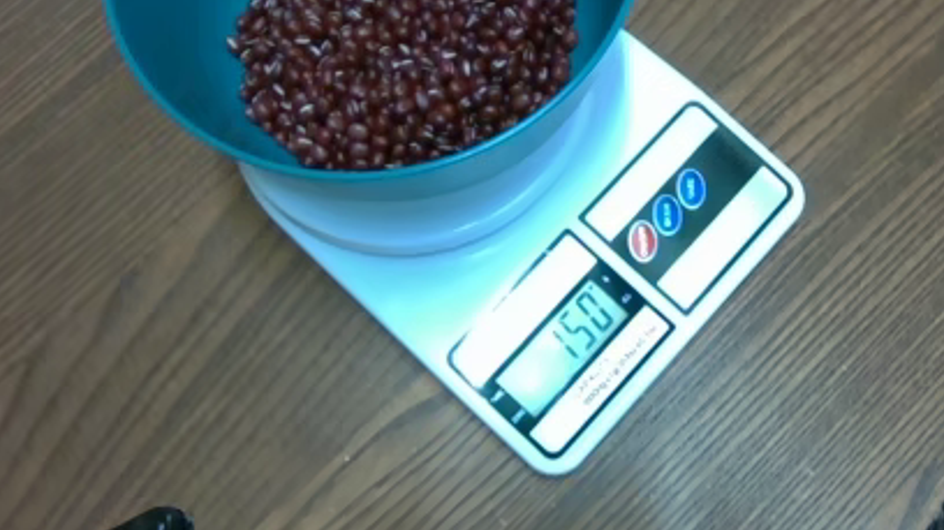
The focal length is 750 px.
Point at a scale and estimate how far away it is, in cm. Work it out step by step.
Pixel: (547, 276)
Endpoints: (394, 333), (656, 59)
Span in the image = sqrt((656 - 394)^2 + (333 - 59)^2) = 379 px
Physical span ≈ 14.9 cm
Depth = focal length * physical span / span in the image = 750 * 14.9 / 379 = 29.5 cm
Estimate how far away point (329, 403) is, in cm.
29.3
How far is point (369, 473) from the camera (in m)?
0.286
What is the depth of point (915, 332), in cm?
29.5
